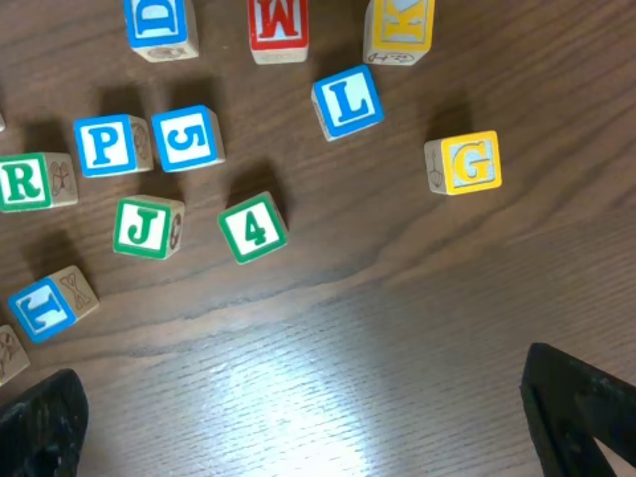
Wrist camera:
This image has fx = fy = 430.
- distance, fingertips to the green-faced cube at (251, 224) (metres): 0.15
